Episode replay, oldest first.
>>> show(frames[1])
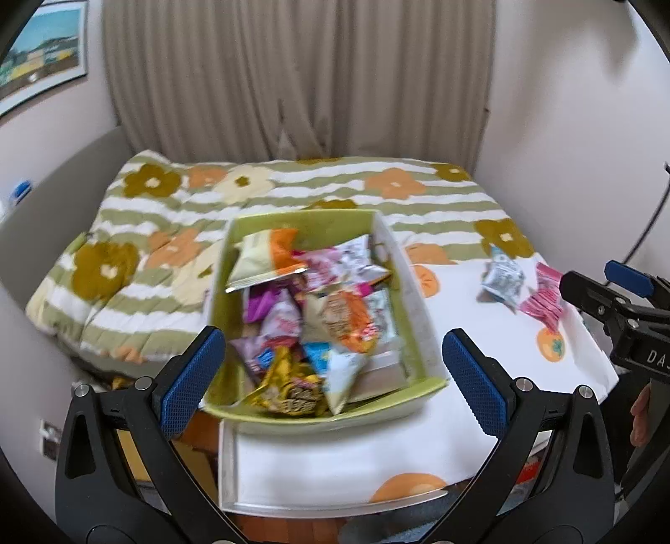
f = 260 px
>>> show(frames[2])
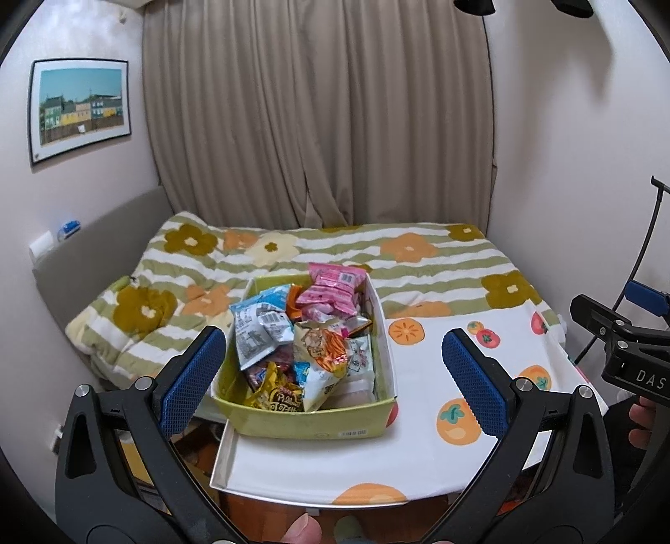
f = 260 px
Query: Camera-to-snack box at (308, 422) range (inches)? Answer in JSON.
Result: {"estimate_in": 11.2}
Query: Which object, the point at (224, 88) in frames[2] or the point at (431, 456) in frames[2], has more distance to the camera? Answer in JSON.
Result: {"estimate": "point at (224, 88) in frames[2]"}
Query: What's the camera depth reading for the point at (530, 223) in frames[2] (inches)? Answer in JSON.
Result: {"estimate_in": 39.3}
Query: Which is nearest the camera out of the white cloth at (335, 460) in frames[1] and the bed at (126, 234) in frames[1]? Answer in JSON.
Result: {"estimate": "white cloth"}
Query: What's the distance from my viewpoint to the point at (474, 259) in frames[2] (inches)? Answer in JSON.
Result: {"estimate_in": 44.4}
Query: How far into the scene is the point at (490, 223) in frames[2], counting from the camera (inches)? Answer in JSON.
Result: {"estimate_in": 55.4}
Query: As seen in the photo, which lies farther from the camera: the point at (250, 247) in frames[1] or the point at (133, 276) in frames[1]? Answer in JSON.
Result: {"estimate": "point at (133, 276) in frames[1]"}
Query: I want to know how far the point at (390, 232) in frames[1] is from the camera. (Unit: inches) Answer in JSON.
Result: {"estimate_in": 15.6}
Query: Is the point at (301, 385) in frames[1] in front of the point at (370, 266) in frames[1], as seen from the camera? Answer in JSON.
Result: {"estimate": true}
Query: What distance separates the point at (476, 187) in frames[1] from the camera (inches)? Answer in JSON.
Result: {"estimate_in": 45.5}
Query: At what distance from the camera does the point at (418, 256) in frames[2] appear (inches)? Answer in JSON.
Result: {"estimate_in": 47.8}
